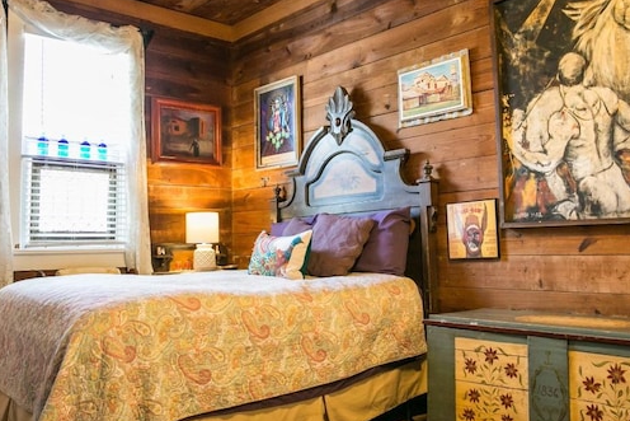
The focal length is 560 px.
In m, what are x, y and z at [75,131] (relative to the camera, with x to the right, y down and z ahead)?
(-1.73, -0.57, 4.03)

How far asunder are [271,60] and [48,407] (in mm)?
3348

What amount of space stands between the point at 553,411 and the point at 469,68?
1821 mm

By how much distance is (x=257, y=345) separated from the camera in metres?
2.27

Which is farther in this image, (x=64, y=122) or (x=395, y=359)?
(x=64, y=122)

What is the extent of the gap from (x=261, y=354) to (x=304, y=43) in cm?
269

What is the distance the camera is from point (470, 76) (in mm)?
3109

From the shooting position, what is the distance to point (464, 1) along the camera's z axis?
316 cm

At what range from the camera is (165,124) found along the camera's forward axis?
176 inches

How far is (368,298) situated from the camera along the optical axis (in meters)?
2.76

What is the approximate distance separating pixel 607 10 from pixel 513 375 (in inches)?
66.8

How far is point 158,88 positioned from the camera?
176 inches

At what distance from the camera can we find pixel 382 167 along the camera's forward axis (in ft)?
11.3

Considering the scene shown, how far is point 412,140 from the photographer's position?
3.42m

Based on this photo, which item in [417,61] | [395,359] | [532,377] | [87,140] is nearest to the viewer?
[532,377]

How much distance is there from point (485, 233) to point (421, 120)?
80 centimetres

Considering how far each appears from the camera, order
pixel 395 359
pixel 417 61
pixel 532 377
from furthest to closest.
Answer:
pixel 417 61 > pixel 395 359 > pixel 532 377

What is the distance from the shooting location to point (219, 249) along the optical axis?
4696mm

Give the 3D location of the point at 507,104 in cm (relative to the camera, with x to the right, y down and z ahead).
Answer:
(100, -55, 293)

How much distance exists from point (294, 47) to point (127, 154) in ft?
4.95

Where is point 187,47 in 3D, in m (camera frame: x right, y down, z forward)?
(-1.07, -1.36, 4.66)

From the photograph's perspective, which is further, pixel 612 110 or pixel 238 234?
pixel 238 234
